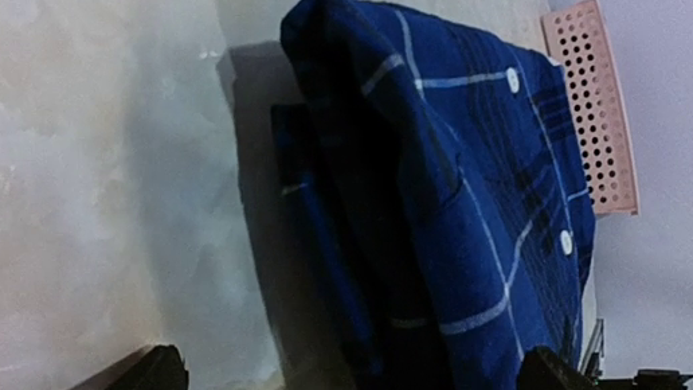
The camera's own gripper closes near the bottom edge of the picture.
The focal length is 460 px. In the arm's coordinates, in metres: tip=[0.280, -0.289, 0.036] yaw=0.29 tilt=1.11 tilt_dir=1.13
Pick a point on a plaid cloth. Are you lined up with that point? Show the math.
Plaid cloth: pixel (431, 174)
Where the gripper would land if it went straight down: (246, 356)
Offset right in the picture ≈ 0.006 m
Offset up in the picture ≈ 0.045 m
Picture right, in the arm's axes = (cos(yaw), sin(yaw)) = (cos(0.29), sin(0.29)) = (0.958, 0.286)
Picture up, in the arm's axes = (-sin(yaw), cos(yaw)) = (-0.286, 0.958)
Move = offset right × picture right + offset up × picture up = 0.006 × (0.958, 0.286) + 0.045 × (-0.286, 0.958) = (-0.007, 0.045) m
Target = tip + move = (0.280, -0.289) + (-0.007, 0.045) = (0.273, -0.244) m
Length of the move = √((-0.007)² + 0.045²) = 0.046 m
Lined up (within 0.02 m)? 0.046 ≥ 0.02, so no
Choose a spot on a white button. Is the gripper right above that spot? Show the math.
White button: pixel (509, 73)
Where the gripper would land if it went straight down: (246, 356)
Offset right in the picture ≈ 0.115 m
Offset up in the picture ≈ 0.116 m
Picture right, in the arm's axes = (cos(yaw), sin(yaw)) = (cos(0.29), sin(0.29)) = (0.958, 0.286)
Picture up, in the arm's axes = (-sin(yaw), cos(yaw)) = (-0.286, 0.958)
Move = offset right × picture right + offset up × picture up = 0.115 × (0.958, 0.286) + 0.116 × (-0.286, 0.958) = (0.077, 0.144) m
Target = tip + move = (0.280, -0.289) + (0.077, 0.144) = (0.357, -0.145) m
Length of the move = √(0.077² + 0.144²) = 0.163 m
Lined up (within 0.02 m)? 0.163 ≥ 0.02, so no
